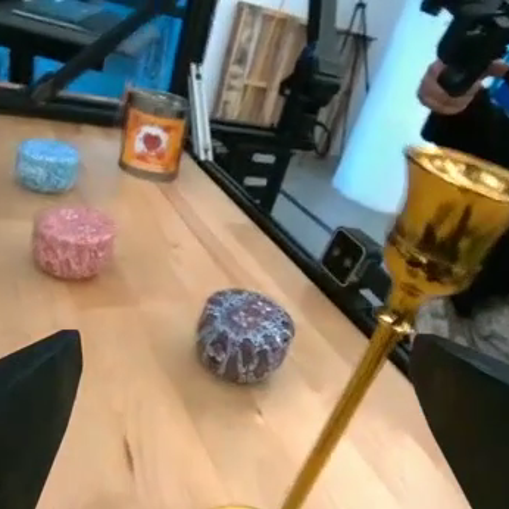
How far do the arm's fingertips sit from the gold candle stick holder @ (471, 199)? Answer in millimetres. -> about 60mm
